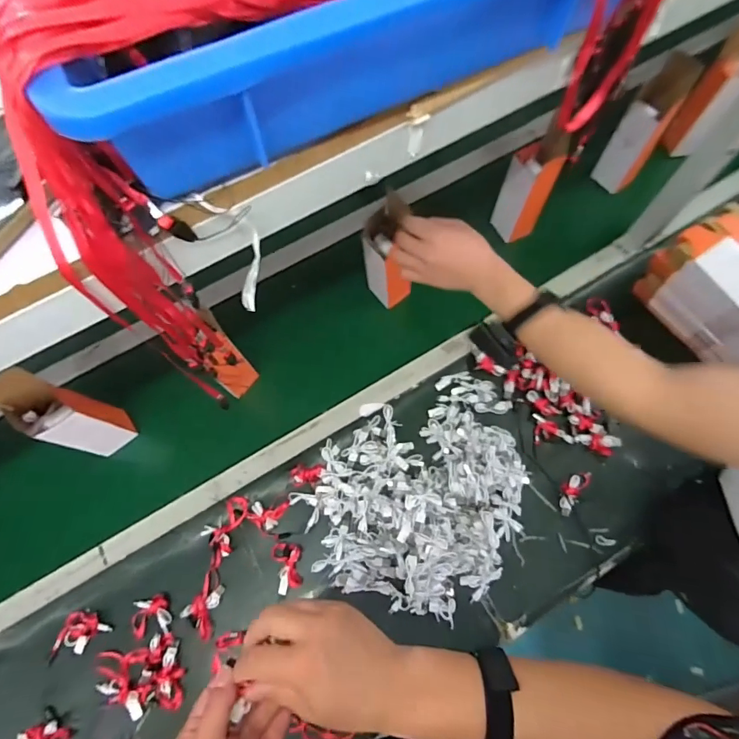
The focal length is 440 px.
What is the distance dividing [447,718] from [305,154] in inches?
16.60

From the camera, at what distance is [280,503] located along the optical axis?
74.3cm

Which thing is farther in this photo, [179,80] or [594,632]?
[594,632]

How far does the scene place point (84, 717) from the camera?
64.1cm

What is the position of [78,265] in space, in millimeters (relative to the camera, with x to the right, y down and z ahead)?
(-178, -64, 270)

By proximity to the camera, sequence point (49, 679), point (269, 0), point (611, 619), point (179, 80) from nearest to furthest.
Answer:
point (179, 80), point (269, 0), point (49, 679), point (611, 619)

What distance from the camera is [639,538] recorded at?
0.715 meters

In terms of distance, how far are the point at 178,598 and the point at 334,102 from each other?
721 mm

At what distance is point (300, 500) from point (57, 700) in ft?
1.462

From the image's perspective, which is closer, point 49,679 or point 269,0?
point 269,0

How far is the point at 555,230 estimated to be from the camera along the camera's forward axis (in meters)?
1.013

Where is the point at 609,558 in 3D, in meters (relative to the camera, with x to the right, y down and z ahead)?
(0.365, 0.288, 0.673)

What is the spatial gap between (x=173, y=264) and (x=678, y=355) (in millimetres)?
864

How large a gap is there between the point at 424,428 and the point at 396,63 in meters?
0.581

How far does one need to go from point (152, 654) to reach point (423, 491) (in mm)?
465

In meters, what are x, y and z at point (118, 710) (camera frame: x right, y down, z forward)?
(-0.361, 0.491, 0.636)

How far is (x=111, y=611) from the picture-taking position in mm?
685

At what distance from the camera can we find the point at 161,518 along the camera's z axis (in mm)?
752

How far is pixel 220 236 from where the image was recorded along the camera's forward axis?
0.300m

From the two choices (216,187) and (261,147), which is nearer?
(261,147)

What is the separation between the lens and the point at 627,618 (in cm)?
139.3

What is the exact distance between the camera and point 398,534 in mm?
635

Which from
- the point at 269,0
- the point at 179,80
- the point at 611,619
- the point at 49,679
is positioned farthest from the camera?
the point at 611,619
